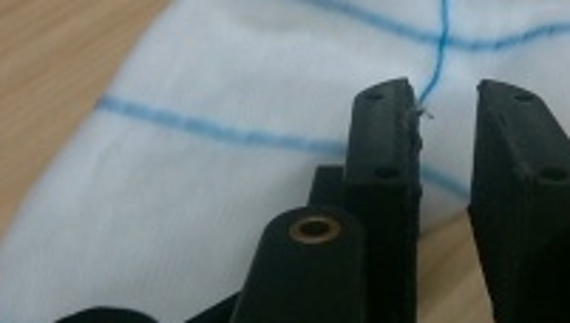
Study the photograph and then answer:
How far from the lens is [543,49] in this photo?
0.145 m

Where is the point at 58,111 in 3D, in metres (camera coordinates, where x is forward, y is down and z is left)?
(0.175, -0.014, 0.059)

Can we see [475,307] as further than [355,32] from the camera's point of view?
No

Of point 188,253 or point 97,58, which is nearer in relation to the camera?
point 188,253

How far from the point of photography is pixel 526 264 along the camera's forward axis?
0.071 m

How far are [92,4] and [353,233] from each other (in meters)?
0.149

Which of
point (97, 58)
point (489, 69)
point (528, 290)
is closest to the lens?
point (528, 290)

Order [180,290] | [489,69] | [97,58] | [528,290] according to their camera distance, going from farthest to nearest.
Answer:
[97,58] → [489,69] → [180,290] → [528,290]

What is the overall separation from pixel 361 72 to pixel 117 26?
0.080 m

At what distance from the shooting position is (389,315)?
0.253 ft

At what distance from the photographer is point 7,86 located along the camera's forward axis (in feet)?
0.597

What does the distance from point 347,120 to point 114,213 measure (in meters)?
0.052

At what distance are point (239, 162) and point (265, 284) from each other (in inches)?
2.87

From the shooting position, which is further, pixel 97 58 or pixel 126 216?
pixel 97 58

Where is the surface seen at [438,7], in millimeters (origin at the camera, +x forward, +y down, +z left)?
(155, -41, -40)

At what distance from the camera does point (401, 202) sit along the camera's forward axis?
72 millimetres

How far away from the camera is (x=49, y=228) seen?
0.140 m

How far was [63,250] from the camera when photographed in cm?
13.4

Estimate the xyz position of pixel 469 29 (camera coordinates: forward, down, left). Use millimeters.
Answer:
(152, -34, -47)

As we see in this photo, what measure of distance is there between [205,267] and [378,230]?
59mm

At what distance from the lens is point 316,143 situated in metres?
0.135

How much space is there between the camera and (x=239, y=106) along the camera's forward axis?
142 millimetres
